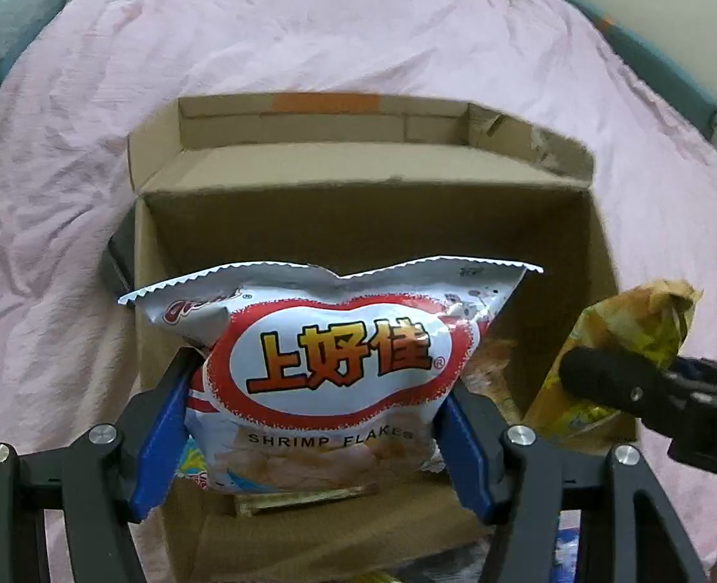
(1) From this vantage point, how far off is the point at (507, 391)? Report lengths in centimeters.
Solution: About 26.3 centimetres.
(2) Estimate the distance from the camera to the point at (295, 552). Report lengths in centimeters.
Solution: About 16.3 centimetres.
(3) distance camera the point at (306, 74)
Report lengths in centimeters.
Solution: About 48.8 centimetres.
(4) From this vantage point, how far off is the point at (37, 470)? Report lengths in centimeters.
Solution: About 5.7 centimetres.
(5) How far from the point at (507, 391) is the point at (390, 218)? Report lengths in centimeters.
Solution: About 14.9 centimetres.
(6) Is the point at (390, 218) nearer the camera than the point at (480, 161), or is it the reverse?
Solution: The point at (390, 218).
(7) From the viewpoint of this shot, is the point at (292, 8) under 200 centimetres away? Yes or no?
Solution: Yes.
